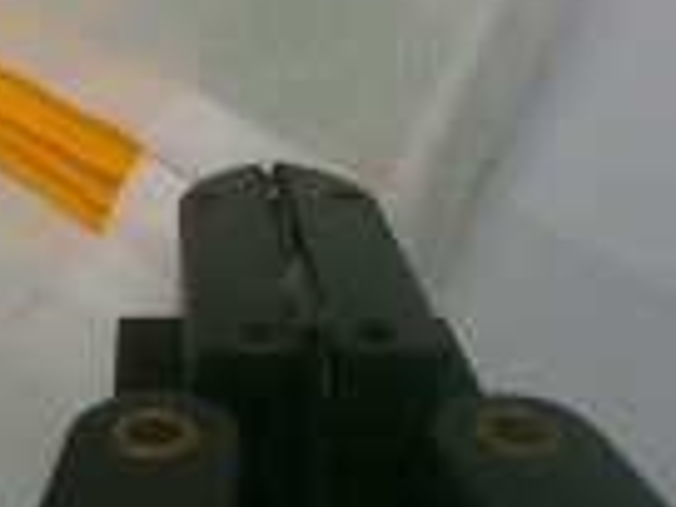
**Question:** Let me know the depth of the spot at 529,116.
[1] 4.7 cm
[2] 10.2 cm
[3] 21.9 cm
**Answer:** 2

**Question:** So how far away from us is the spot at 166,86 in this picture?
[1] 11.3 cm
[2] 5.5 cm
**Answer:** 1

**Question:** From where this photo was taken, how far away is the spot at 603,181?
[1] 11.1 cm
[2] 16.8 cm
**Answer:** 1

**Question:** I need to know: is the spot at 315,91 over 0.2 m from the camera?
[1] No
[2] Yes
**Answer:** 1

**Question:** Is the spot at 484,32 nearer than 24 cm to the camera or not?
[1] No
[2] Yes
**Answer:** 2

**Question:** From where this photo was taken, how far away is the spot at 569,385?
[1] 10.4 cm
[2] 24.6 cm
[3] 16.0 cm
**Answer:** 1

